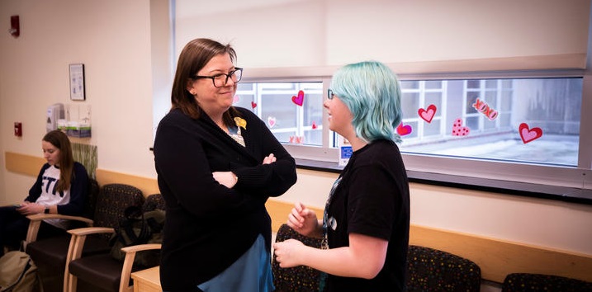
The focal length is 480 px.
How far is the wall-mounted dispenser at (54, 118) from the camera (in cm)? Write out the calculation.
Endpoints: (55, 103), (55, 129)
Physical size ≈ 26.1 cm
Size in the image = 129 - 103 = 26 px
Depth = focal length * physical size / size in the image = 480 * 26.1 / 26 = 481.8 cm
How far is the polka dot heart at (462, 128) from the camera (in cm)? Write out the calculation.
Endpoints: (451, 130), (470, 130)
Physical size ≈ 9.6 cm
Size in the image = 470 - 451 = 19 px
Depth = focal length * physical size / size in the image = 480 * 9.6 / 19 = 242.5 cm
